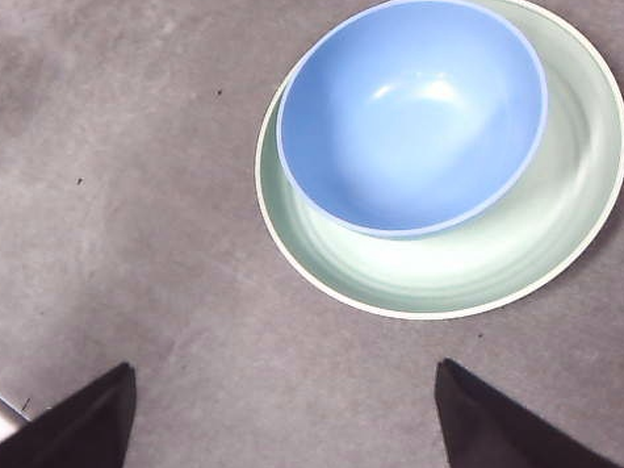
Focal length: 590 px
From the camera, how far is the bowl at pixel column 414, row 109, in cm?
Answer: 37.5
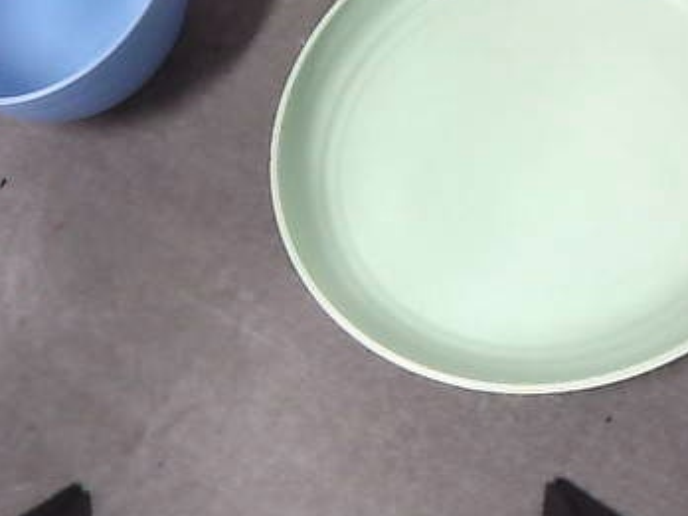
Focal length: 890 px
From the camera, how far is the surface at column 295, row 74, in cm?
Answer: 38.0
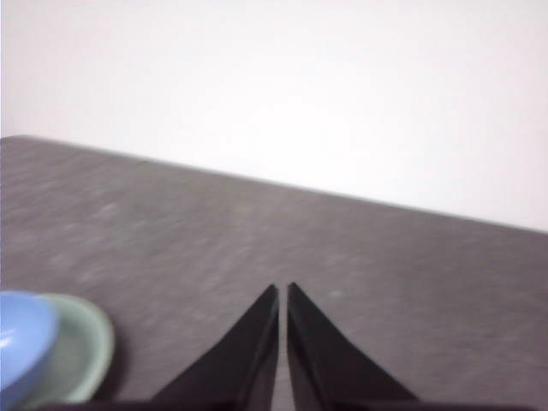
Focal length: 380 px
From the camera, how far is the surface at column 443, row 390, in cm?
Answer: 39.3
